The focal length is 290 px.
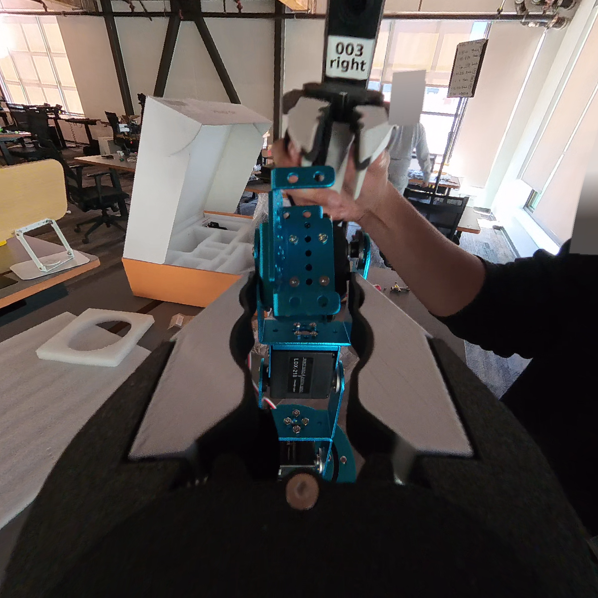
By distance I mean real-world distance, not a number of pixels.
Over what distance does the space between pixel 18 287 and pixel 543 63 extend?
22.272 feet

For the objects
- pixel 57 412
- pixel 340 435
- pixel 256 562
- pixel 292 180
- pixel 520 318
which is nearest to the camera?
pixel 256 562

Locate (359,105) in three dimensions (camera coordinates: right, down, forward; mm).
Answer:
(51, -159, 242)

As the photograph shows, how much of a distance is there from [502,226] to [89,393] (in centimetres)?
576.9

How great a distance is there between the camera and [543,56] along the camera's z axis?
4358 millimetres

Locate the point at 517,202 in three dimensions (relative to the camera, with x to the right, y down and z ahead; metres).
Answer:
(3.446, -1.498, 4.499)

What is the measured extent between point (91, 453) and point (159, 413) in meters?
0.014

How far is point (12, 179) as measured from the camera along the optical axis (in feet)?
3.240

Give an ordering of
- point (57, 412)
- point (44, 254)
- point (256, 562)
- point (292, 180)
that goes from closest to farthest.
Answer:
1. point (256, 562)
2. point (292, 180)
3. point (57, 412)
4. point (44, 254)

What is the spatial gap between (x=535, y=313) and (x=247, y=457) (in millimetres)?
351

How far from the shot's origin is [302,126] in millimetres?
188

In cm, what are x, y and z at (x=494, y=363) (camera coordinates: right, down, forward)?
(140.8, 46.4, 204.4)

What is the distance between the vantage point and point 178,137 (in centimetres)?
42.2

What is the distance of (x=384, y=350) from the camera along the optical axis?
87 mm

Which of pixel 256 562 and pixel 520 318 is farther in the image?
pixel 520 318

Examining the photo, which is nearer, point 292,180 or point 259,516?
point 259,516

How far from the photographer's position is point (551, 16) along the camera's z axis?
3939 mm

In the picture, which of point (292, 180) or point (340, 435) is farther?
point (340, 435)

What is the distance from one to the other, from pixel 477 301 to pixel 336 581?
0.383 meters

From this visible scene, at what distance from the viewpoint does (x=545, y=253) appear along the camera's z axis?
35.7cm

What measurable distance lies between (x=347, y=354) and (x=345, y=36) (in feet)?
1.334

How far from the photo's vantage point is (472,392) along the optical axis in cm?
7.3

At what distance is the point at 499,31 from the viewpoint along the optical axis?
14.515ft
